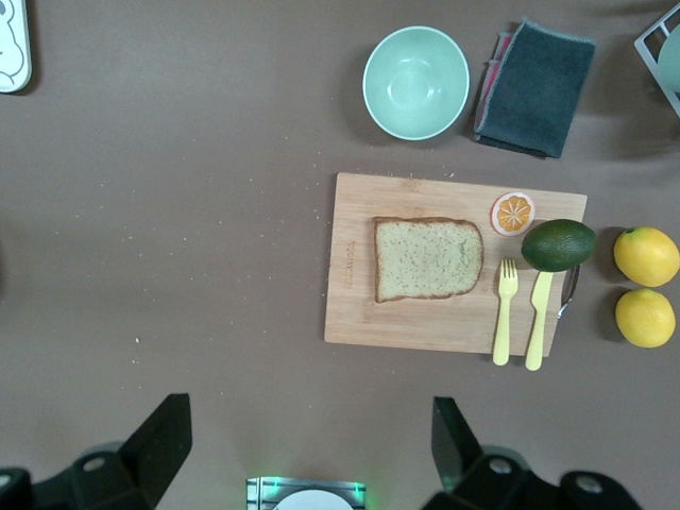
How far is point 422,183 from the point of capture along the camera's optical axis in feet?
1.734

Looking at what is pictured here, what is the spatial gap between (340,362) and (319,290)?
0.386 feet

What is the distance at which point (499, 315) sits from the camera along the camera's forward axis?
0.573 metres

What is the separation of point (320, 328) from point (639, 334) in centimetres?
43.3

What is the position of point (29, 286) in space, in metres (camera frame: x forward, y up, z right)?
(0.576, -0.042, -0.444)

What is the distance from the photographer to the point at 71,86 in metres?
0.507

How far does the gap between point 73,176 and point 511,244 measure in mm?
586

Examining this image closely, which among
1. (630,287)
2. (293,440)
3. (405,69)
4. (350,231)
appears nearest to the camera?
(405,69)

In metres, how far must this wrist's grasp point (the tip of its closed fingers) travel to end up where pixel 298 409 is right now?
0.503

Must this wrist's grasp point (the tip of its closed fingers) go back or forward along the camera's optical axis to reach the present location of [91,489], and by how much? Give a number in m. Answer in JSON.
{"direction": "back", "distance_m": 0.068}

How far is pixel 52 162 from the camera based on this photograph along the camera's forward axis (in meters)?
0.531

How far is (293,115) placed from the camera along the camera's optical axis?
51.8 centimetres

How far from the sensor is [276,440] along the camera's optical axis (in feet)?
2.122

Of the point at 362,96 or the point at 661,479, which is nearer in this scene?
the point at 362,96

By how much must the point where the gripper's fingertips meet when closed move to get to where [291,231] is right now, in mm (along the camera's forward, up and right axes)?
(394, 95, -58)

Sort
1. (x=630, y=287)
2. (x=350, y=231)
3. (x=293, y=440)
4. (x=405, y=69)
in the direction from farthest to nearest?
(x=293, y=440) > (x=630, y=287) > (x=350, y=231) > (x=405, y=69)

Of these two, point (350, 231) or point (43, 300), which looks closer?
point (350, 231)

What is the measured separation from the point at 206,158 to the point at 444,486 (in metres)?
0.494

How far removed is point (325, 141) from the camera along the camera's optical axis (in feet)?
1.727

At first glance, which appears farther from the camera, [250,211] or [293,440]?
[293,440]

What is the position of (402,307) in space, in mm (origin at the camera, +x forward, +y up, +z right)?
(574, -71, 83)

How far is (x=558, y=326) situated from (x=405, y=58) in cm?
42.8

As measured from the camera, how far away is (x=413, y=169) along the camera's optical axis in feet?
1.764

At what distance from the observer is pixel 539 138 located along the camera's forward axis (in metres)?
0.505

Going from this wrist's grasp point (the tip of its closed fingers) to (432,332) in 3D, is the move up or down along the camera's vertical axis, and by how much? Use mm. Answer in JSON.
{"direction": "down", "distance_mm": 47}

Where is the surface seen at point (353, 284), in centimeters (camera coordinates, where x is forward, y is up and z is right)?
(56.4, -3.8, 1.5)

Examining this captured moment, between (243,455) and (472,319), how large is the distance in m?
0.418
